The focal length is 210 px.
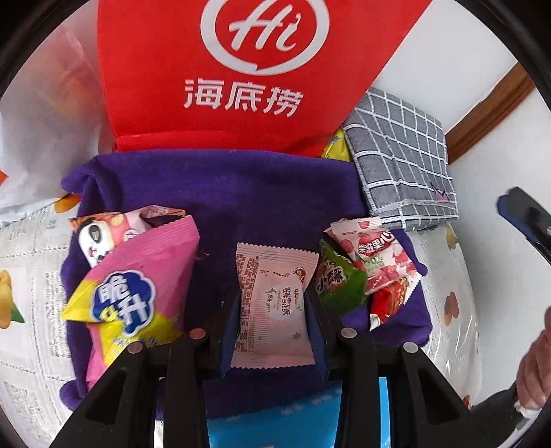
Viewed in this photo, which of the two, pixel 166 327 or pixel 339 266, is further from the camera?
pixel 339 266

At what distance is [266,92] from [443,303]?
1.245ft

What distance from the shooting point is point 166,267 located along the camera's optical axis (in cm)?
9.7

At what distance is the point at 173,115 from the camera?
5.38 inches

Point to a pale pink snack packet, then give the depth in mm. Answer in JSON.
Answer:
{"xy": [272, 303], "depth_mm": 107}

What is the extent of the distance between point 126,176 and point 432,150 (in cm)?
50.0

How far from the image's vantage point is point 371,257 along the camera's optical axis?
6.56 inches

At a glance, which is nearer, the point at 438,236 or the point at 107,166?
the point at 107,166

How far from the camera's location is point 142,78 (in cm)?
9.5

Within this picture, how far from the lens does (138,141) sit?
14.7 centimetres

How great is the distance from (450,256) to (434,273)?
0.107 metres

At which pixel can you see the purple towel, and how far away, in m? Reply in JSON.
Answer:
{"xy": [240, 193], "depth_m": 0.199}

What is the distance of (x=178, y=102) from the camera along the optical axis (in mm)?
127

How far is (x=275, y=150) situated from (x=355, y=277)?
0.145 m

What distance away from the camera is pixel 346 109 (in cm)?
16.9

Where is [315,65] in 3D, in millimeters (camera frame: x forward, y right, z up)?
(117, 34, 131)

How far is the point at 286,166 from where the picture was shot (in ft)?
0.669

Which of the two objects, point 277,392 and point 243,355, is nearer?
point 243,355

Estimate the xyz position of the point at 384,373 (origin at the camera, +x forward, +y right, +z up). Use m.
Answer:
(0.061, 0.044, -0.052)
